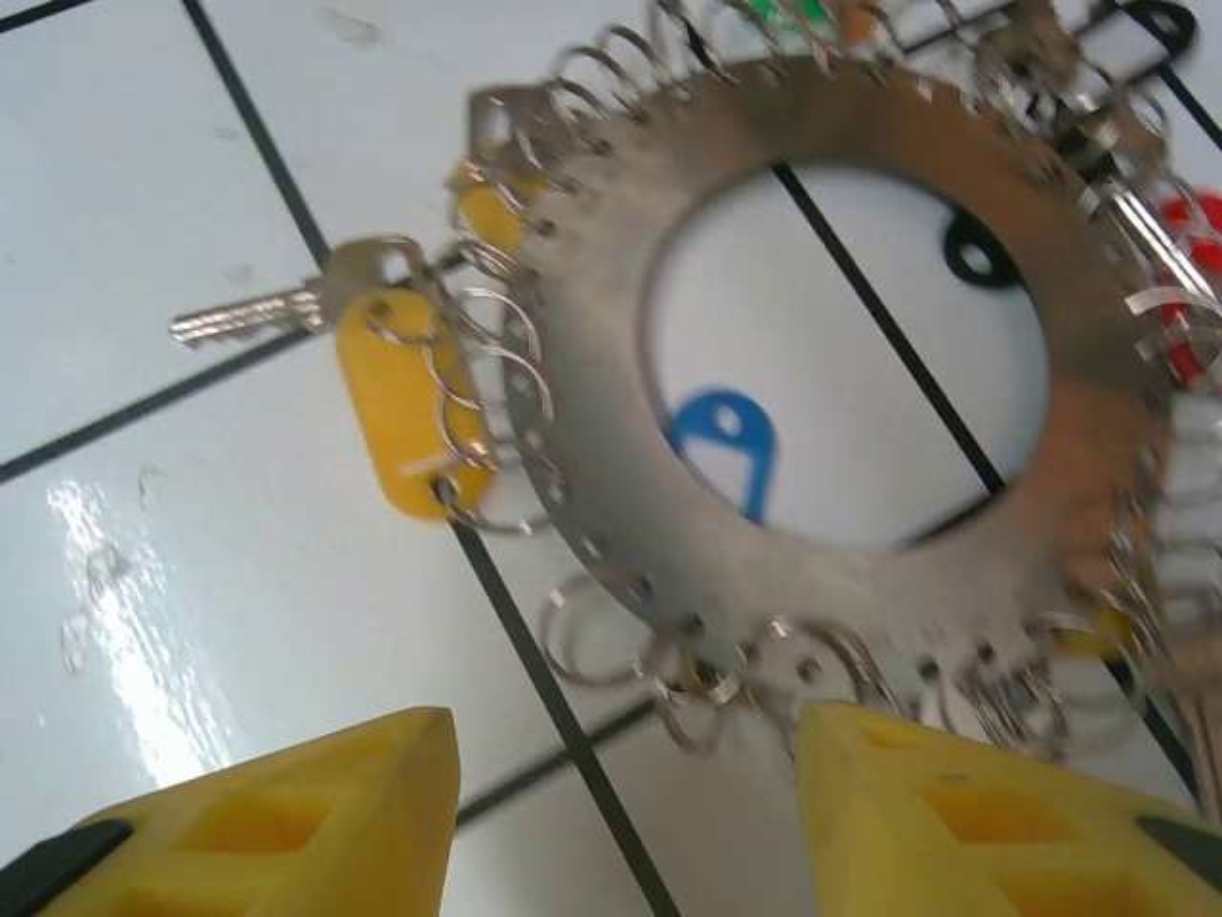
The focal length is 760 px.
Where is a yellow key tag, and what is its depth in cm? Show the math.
Pixel: (392, 390)
Edges: (379, 293), (439, 475)
Size in the image = √((439 − 379)² + (475 − 293)²) = 192 px
Physical size ≈ 4.0 cm
Depth = focal length × physical size / size in the image = 760 × 4.0 / 192 = 15.8 cm
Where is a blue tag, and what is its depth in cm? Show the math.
Pixel: (722, 419)
Edges: (688, 402), (771, 478)
Size in the image = √((771 − 688)² + (478 − 402)²) = 113 px
Physical size ≈ 2.3 cm
Depth = focal length × physical size / size in the image = 760 × 2.3 / 113 = 15.5 cm
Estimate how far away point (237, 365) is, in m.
0.153
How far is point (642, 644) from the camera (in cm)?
14.5
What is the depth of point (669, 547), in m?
0.147
